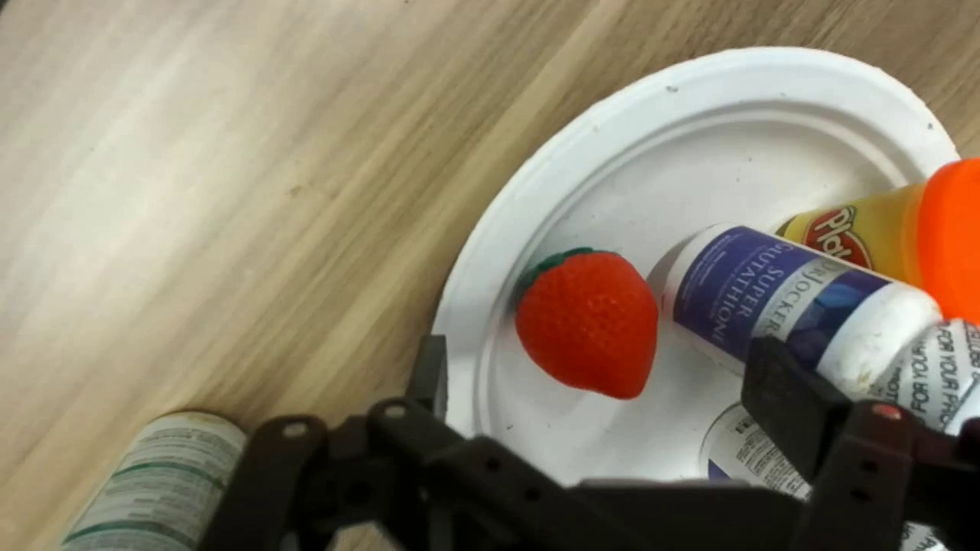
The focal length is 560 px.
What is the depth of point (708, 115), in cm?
17.8
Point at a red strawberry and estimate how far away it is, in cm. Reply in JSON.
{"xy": [586, 307], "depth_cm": 16.4}
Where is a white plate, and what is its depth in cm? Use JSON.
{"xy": [756, 135], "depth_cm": 19.2}
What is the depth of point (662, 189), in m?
0.195
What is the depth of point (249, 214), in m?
0.173
